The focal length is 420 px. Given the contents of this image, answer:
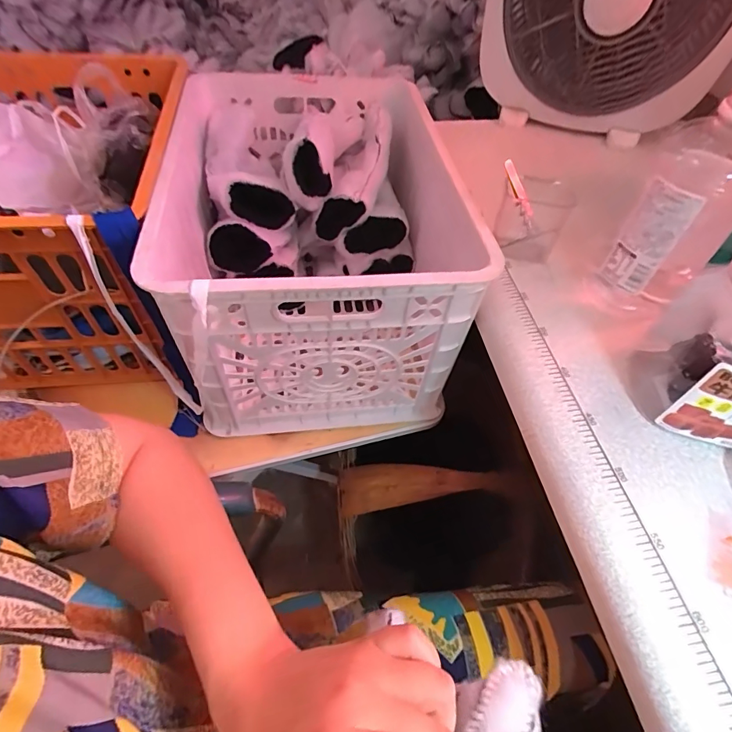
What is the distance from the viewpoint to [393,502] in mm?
669

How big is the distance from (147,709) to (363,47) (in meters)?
0.890

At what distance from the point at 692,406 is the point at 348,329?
30.0cm

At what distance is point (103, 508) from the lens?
28.4 cm

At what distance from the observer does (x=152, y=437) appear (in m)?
0.328

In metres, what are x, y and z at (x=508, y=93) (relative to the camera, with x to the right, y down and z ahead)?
(0.242, -0.462, 0.718)

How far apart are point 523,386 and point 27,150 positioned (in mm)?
719

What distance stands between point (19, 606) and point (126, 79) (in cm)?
74.5

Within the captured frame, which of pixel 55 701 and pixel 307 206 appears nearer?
pixel 55 701

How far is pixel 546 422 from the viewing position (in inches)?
14.64

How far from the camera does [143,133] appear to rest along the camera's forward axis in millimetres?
553

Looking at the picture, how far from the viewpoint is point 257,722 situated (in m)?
0.210

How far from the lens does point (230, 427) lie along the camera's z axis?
1.874 ft

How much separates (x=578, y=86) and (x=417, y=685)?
0.781 m

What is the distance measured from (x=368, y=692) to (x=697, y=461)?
0.313 metres

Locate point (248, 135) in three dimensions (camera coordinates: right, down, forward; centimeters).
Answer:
(-17.4, -34.4, 63.1)

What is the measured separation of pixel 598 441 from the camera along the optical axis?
1.152 ft

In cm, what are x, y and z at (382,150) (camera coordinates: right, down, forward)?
(2.4, -30.6, 60.2)

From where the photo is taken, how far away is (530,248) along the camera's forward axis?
1.582 ft

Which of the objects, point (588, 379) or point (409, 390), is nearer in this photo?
point (588, 379)

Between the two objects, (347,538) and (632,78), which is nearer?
(632,78)

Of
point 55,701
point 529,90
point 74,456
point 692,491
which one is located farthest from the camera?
point 529,90

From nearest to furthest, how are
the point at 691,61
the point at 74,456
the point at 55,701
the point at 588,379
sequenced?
the point at 55,701 < the point at 74,456 < the point at 588,379 < the point at 691,61
